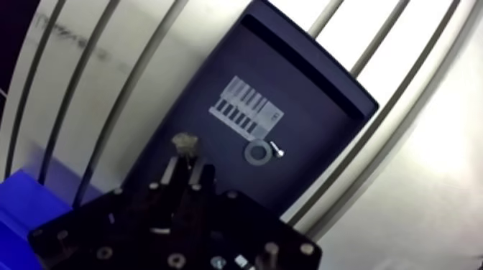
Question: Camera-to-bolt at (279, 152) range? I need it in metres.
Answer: 0.227 m

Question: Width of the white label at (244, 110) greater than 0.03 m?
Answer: yes

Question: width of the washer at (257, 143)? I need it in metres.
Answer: 0.023 m

